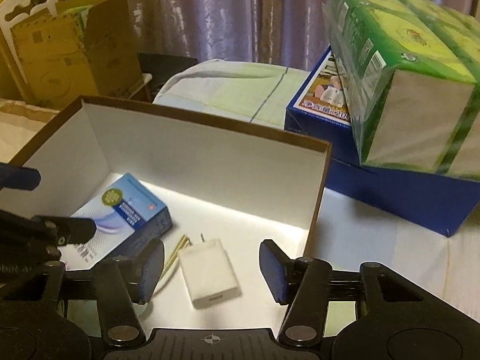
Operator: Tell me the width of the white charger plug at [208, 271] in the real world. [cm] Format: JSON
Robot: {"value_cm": 4.3}
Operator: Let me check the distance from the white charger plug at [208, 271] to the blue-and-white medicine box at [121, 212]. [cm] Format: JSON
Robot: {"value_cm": 9.8}
